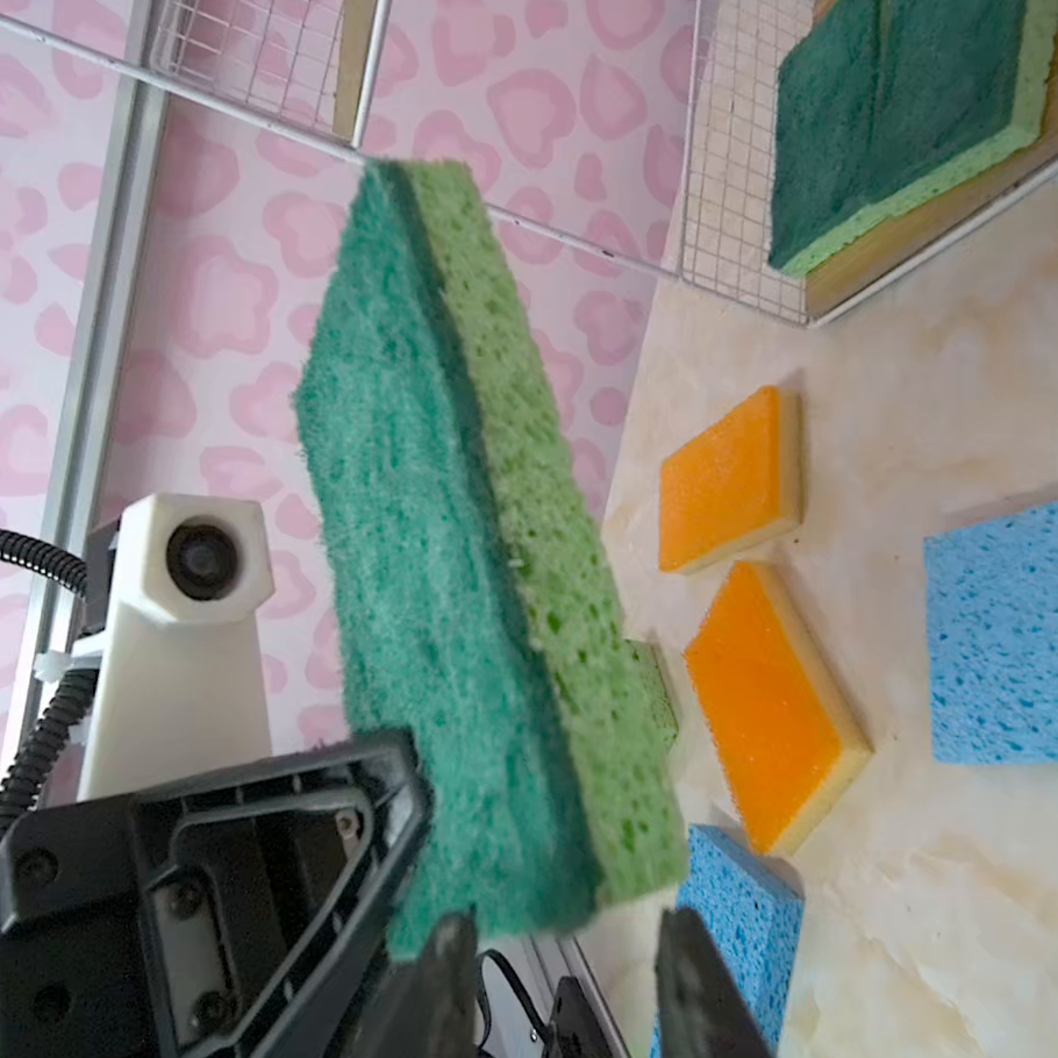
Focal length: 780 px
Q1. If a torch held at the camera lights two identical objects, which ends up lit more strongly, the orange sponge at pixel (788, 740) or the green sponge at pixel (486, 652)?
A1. the green sponge

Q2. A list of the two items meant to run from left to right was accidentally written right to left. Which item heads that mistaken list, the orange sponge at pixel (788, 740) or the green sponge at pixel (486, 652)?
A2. the orange sponge

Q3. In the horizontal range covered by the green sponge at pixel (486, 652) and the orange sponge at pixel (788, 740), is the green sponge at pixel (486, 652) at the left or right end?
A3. left

